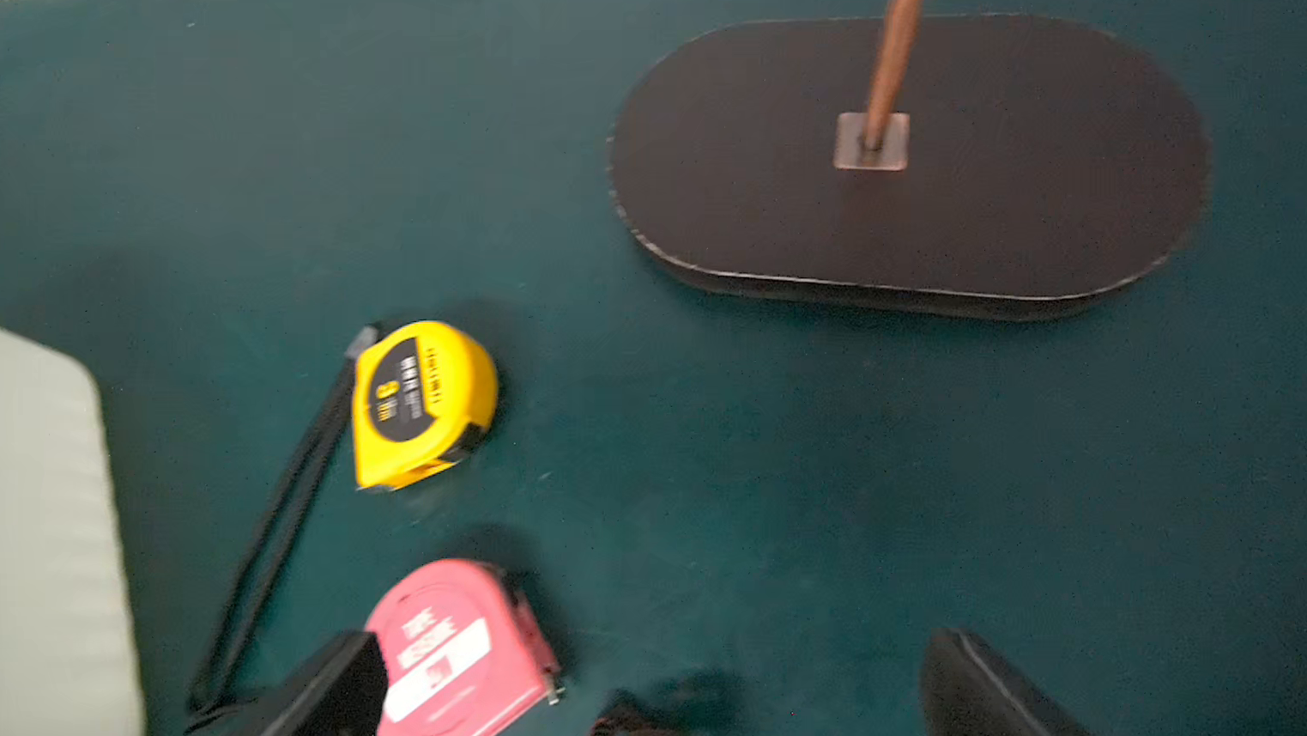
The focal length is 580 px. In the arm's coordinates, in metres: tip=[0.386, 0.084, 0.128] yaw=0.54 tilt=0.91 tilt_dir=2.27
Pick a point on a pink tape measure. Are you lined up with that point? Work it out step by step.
Pink tape measure: pixel (464, 647)
Spot straight below the gripper: (716, 654)
Error right in the image: about -0.086 m
Error up in the image: about 0.001 m
Image right, in the arm's axes = (cos(yaw), sin(yaw)) = (cos(0.54), sin(0.54)) = (0.858, 0.514)
Image up, in the arm's axes = (-sin(yaw), cos(yaw)) = (-0.514, 0.858)
Move = error right * image right + error up * image up = -0.086 * (0.858, 0.514) + 0.001 * (-0.514, 0.858) = (-0.074, -0.043) m
Target = tip + move = (0.386, 0.084) + (-0.074, -0.043) = (0.312, 0.041) m
Distance to move = sqrt((-0.074)^2 + (-0.043)^2) = 0.086 m
Lined up (within 0.02 m)? 0.086 >= 0.02, so no
